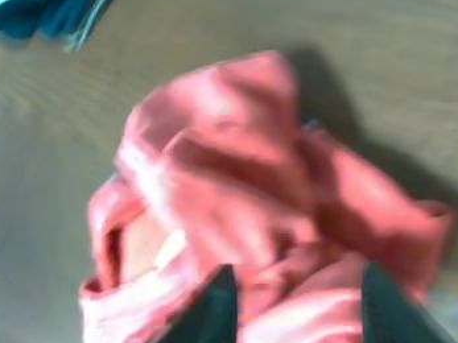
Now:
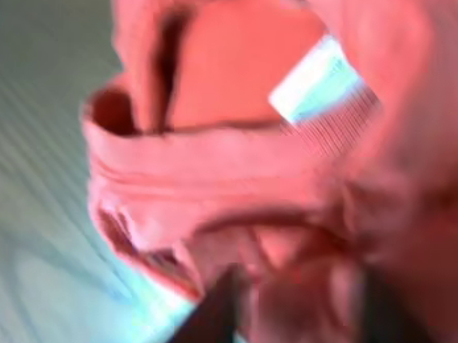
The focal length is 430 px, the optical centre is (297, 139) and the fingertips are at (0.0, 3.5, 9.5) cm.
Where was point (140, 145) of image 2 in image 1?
[106, 297]
